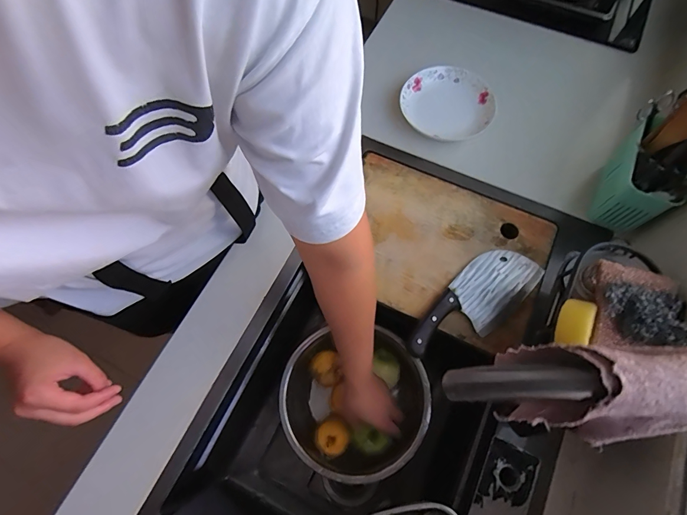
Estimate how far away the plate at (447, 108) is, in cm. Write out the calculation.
Opposite edges: (399, 103), (495, 103)
Real size across the line of sight ≈ 18.2 cm
Size in pixels = 495 − 399 = 96 px
Focal length ≈ 360 px
Distance = focal length × real size / size in pixels = 360 × 18.2 / 96 = 68.2 cm
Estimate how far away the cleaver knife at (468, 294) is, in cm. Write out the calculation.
Opposite edges: (418, 357), (521, 254)
Real size across the line of sight ≈ 22.1 cm
Size in pixels = √((521 − 418)² + (357 − 254)²) = 146 px
Distance = focal length × real size / size in pixels = 360 × 22.1 / 146 = 54.5 cm
